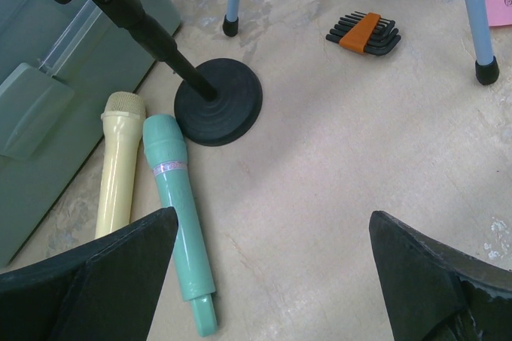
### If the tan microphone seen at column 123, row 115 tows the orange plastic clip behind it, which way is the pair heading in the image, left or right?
Left.

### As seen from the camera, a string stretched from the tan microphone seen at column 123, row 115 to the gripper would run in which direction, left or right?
Right.

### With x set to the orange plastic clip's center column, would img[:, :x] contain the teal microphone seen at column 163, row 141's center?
Yes.

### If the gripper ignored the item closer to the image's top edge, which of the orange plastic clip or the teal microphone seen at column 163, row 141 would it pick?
The teal microphone.

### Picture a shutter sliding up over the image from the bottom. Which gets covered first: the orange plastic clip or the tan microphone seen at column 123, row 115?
The tan microphone.

